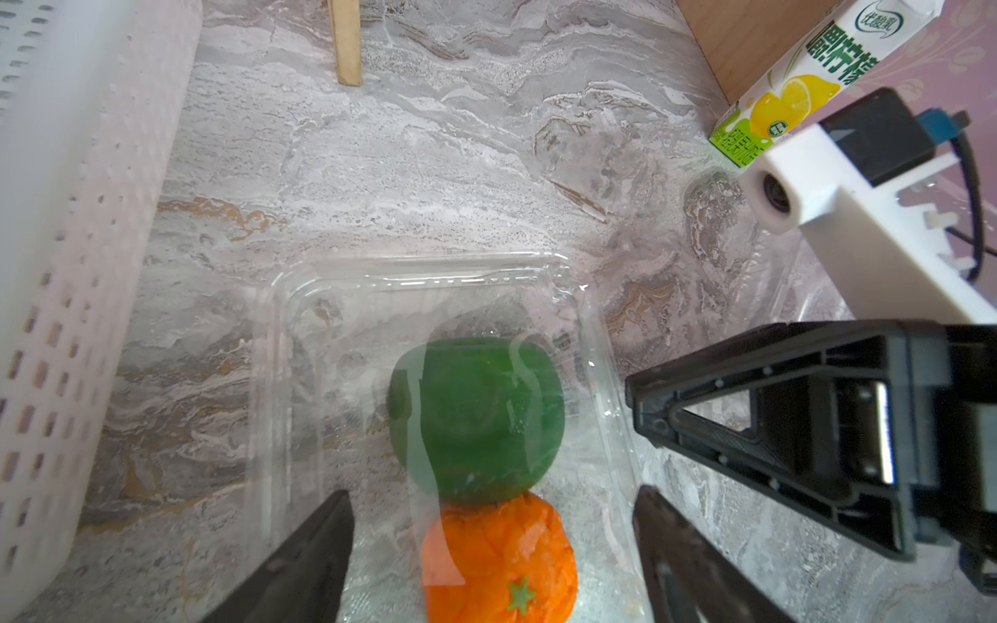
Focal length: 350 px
The vertical direction in the image that takes the gripper toward the flimsy tray @ [431, 269] is up.
Distance to the camera of the flimsy tray @ [431, 269], compared with the orange @ [499, 560]: farther.
The gripper lines up with the flimsy tray @ [431, 269] by moving to the left.
Looking at the image, the flimsy tray @ [431, 269] is positioned relative to the orange @ [499, 560] in this vertical direction: up.
